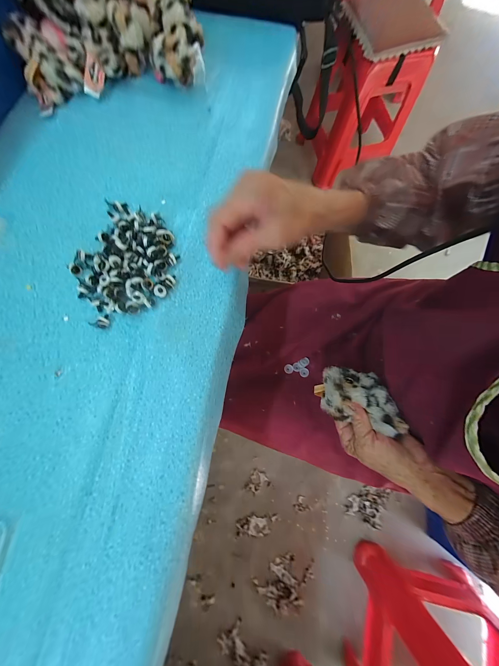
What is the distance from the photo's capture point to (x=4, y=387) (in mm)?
251

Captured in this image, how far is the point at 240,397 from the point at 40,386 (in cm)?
26.2

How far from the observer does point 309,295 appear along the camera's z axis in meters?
0.43

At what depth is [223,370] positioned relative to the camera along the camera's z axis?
0.27m

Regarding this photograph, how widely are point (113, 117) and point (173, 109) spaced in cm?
8.7

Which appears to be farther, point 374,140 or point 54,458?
point 374,140

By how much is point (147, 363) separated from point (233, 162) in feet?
0.95

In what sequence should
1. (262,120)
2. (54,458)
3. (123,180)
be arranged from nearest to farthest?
(54,458), (123,180), (262,120)

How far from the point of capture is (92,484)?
23.1 centimetres

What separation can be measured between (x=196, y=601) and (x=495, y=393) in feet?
3.90

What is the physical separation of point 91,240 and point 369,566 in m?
1.26

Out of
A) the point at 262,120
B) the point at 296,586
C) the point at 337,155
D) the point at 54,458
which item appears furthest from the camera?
the point at 337,155

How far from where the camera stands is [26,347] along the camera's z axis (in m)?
0.26

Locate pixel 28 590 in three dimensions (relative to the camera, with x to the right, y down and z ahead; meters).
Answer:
(-0.203, 0.236, 0.213)

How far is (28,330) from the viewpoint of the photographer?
0.873ft

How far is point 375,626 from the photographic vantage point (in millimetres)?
909

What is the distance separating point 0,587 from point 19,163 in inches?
18.95

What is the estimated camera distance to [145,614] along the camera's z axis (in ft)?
0.68

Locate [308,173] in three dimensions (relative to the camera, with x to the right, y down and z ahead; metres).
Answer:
(0.300, -0.815, 1.187)

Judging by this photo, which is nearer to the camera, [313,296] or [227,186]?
[227,186]

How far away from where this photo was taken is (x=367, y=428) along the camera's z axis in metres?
0.28

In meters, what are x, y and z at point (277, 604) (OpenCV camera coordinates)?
(0.101, 0.960, 0.821)

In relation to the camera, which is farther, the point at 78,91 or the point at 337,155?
the point at 337,155
